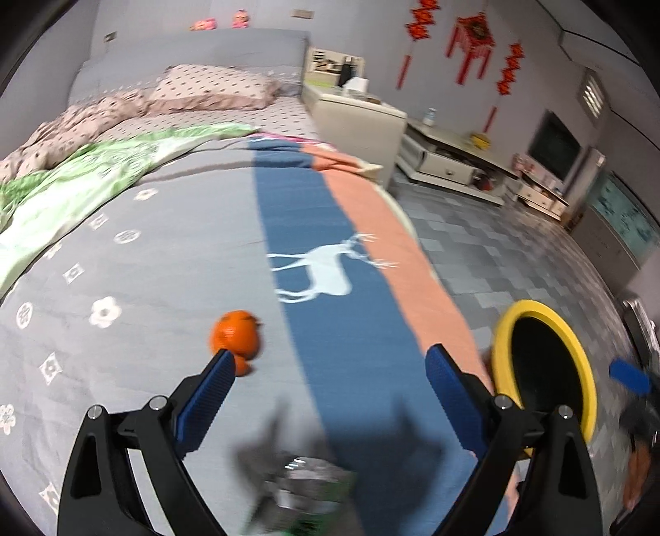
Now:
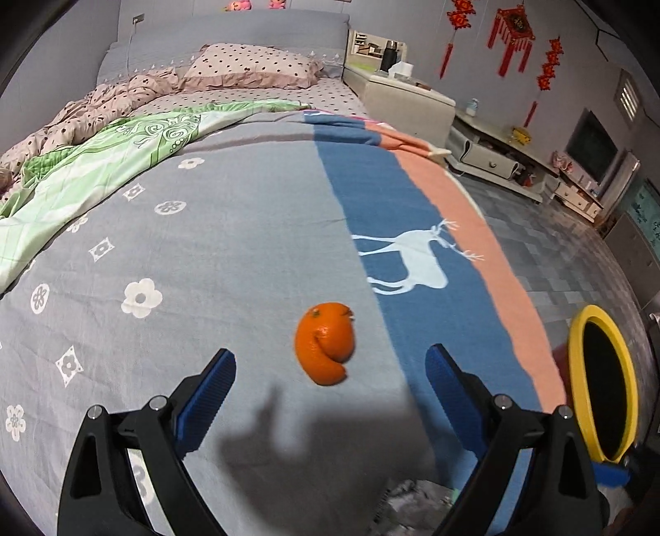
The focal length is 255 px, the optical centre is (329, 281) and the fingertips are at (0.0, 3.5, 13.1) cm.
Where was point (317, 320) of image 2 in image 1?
[225, 324]
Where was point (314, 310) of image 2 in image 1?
[224, 316]
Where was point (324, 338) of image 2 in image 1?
[229, 337]
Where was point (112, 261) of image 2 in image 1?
[82, 282]
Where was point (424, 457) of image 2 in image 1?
[319, 439]
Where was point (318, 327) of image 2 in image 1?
[224, 328]
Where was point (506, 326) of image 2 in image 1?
[411, 326]
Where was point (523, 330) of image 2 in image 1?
[434, 329]
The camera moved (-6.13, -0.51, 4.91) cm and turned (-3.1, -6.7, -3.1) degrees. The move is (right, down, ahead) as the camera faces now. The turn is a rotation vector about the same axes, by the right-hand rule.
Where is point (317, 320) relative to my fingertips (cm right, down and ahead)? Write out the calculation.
Match in image 1: (225, 324)
Lens distortion: too large to triangulate
Depth by eye ≈ 17.4 cm
Right of the camera = (x - centre x) × depth / focal length = (317 - 329) × 17.4 / 255 = -0.8 cm
Down from the camera = (y - centre y) × depth / focal length = (320 - 281) × 17.4 / 255 = 2.7 cm
Offset = (right, down, depth) - fingertips = (-0.8, 2.7, 17.4) - (0.0, 3.5, 13.1) = (-0.8, -0.8, 4.3) cm
Would the fingertips close on that exact spot? no
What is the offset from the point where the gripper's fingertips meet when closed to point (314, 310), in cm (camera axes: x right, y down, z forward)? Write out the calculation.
Match in image 1: (224, 316)
Lens distortion: too large to triangulate
Depth by eye ≈ 18.2 cm
Right of the camera = (x - centre x) × depth / focal length = (314 - 329) × 18.2 / 255 = -1.1 cm
Down from the camera = (y - centre y) × depth / focal length = (310 - 281) × 18.2 / 255 = 2.1 cm
Offset = (right, down, depth) - fingertips = (-1.1, 2.1, 18.2) - (0.0, 3.5, 13.1) = (-1.1, -1.4, 5.1) cm
Would the fingertips close on that exact spot? no
